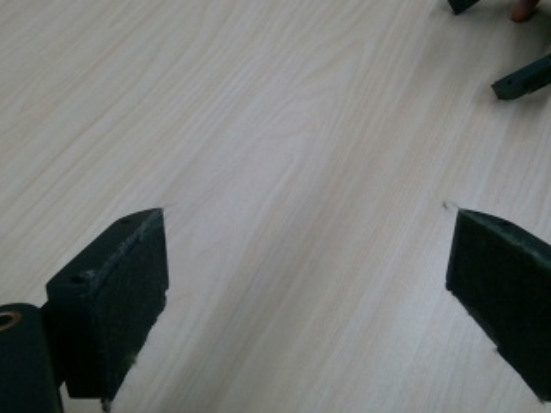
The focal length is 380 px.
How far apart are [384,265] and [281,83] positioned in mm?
156

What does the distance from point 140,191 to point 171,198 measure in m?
0.022

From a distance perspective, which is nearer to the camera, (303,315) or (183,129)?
(303,315)

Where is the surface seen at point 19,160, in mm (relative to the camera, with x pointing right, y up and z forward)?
(-176, 31, 256)

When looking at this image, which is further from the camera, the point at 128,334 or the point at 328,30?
the point at 328,30

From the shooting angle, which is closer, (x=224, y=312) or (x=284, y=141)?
(x=224, y=312)

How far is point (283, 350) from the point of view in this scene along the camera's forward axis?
213 mm

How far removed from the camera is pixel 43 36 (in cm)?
30.1

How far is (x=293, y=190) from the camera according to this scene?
0.252 meters

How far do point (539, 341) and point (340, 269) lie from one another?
163 millimetres

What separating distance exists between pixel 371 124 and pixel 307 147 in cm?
5.2

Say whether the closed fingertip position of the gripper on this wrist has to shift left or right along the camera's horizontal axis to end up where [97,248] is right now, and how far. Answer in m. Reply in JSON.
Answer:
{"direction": "left", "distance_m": 0.046}

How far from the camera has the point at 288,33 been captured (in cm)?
30.9

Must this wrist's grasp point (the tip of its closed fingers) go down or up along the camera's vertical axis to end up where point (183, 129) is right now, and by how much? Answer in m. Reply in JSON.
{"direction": "up", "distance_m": 0.063}

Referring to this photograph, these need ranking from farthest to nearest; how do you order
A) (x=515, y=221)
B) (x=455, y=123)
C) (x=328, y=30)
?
1. (x=328, y=30)
2. (x=455, y=123)
3. (x=515, y=221)

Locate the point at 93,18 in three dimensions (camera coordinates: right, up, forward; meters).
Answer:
(-0.152, 0.158, 0.310)

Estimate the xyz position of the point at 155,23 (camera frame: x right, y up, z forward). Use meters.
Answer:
(-0.100, 0.153, 0.310)

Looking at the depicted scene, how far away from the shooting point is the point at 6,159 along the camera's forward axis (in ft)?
0.841

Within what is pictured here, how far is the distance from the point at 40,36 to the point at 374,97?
0.272 metres

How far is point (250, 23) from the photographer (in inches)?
12.30

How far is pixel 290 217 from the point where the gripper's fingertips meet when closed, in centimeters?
13.1

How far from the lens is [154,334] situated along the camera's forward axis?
0.703 feet

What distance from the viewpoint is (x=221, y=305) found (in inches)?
8.73

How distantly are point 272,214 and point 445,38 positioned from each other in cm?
21.6

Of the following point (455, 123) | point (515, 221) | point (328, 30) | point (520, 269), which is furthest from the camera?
point (328, 30)

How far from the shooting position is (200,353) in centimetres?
21.1

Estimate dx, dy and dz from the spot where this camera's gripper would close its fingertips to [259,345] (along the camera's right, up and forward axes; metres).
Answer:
(-0.019, -0.072, 0.100)
